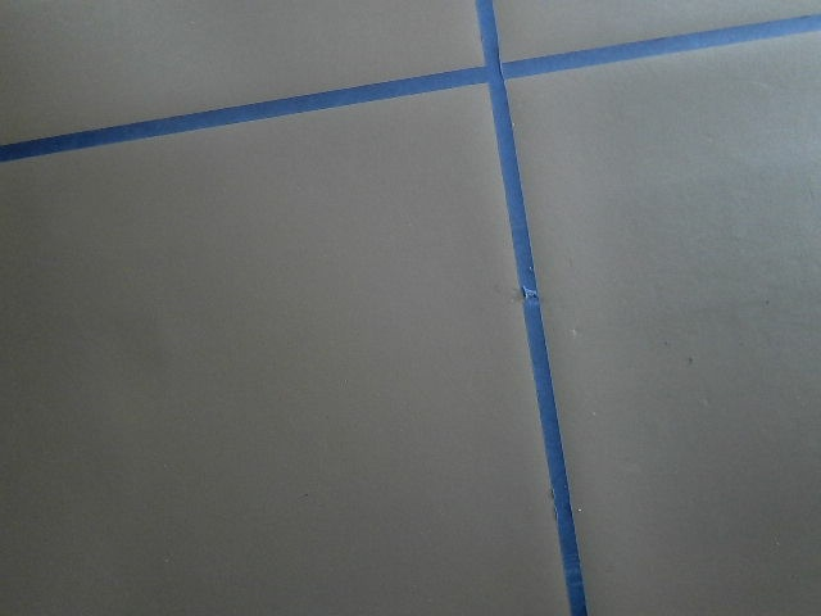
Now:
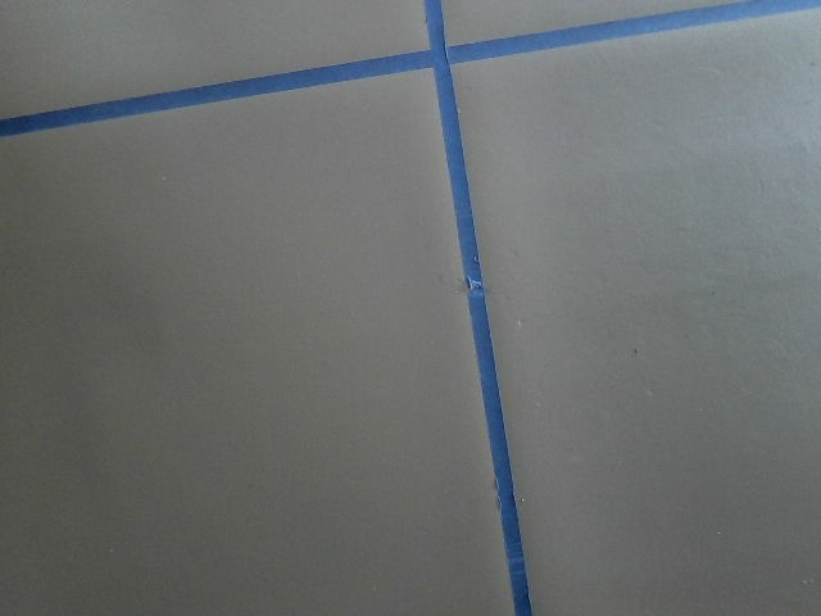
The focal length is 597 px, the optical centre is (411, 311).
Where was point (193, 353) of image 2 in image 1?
[250, 362]
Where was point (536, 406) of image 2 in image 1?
[592, 415]
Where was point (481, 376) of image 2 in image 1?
[537, 385]
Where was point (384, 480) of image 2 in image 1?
[440, 490]
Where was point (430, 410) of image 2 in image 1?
[486, 419]
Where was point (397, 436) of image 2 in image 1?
[452, 446]
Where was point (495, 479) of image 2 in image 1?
[552, 489]
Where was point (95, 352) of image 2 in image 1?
[154, 361]
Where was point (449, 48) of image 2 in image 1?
[504, 64]
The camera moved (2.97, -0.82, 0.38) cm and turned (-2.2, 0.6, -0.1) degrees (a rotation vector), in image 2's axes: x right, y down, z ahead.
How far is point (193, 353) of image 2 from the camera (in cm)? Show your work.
In image 1: (250, 362)
Lens distortion: small
With the camera's turn undone = (250, 362) rotated by (2.2, -0.6, 0.1) degrees = (244, 339)
Parallax in x = 244 − 193 = 51 px
Pixels from centre = 244 − 411 = -167 px
Depth = (focal length × move right − pixels from centre × move ahead) ÷ parallax = (597 × 2.97 − (-167) × 0.38) ÷ 51 = (1773.09 − (-63.46)) ÷ 51 = 1836.55 ÷ 51 = 36.0 cm
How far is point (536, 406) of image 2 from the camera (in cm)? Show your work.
In image 1: (592, 415)
Lens distortion: small
With the camera's turn undone = (592, 415) rotated by (2.2, -0.6, 0.1) degrees = (584, 392)
Parallax in x = 584 − 536 = 48 px
Pixels from centre = 584 − 411 = 173 px
Depth = (focal length × move right − pixels from centre × move ahead) ÷ parallax = (597 × 2.97 − 173 × 0.38) ÷ 48 = (1773.09 − 65.74) ÷ 48 = 1707.35 ÷ 48 = 35.6 cm
